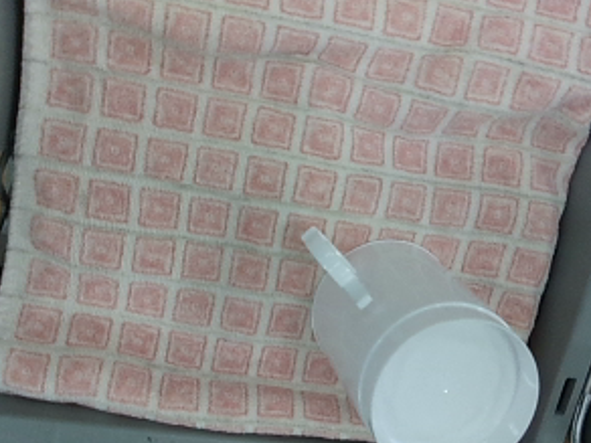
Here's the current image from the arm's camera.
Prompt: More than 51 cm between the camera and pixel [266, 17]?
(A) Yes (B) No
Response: B

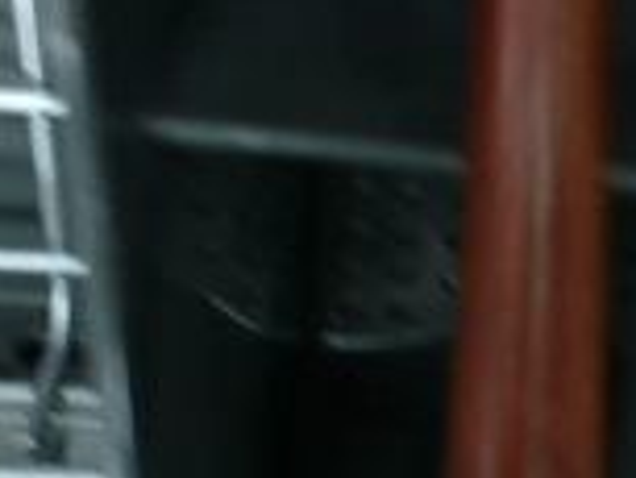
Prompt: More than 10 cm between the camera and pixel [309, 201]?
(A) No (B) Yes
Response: B

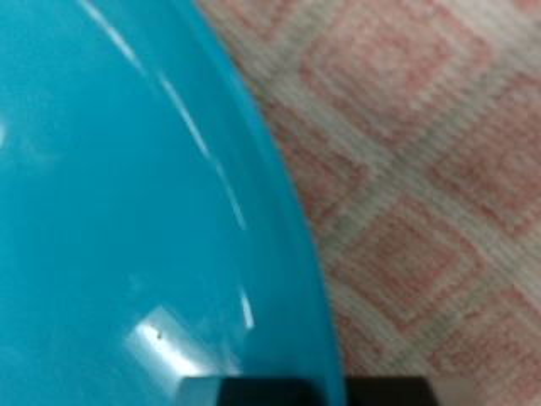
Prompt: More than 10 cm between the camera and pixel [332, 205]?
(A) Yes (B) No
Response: B

